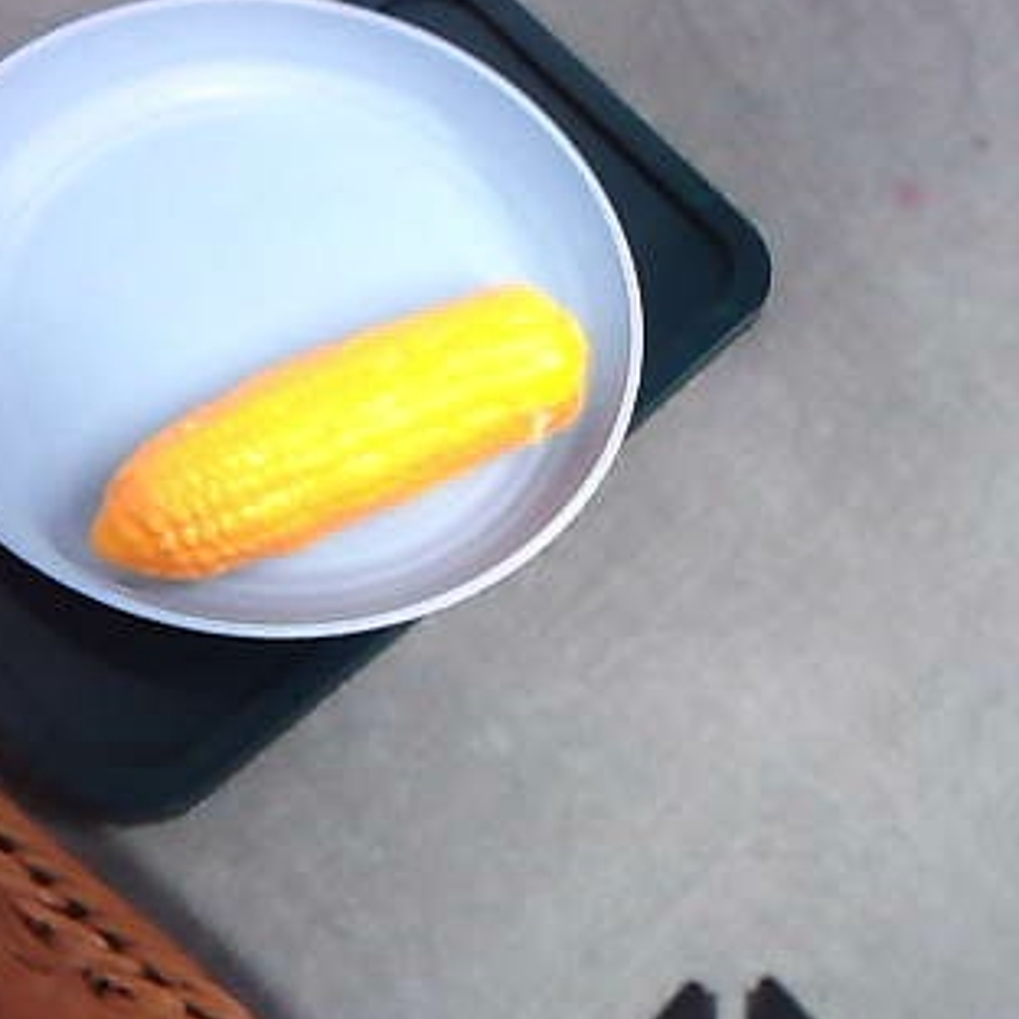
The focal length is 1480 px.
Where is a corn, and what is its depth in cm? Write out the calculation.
Position in the image: (341, 432)
Endpoints: (92, 542), (576, 327)
Span in the image = √((576 - 92)² + (542 - 327)²) = 530 px
Physical span ≈ 14.3 cm
Depth = focal length · physical span / span in the image = 1480 · 14.3 / 530 = 39.9 cm
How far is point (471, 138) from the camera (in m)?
0.466
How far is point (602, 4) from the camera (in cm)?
51.8
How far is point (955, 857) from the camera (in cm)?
44.1
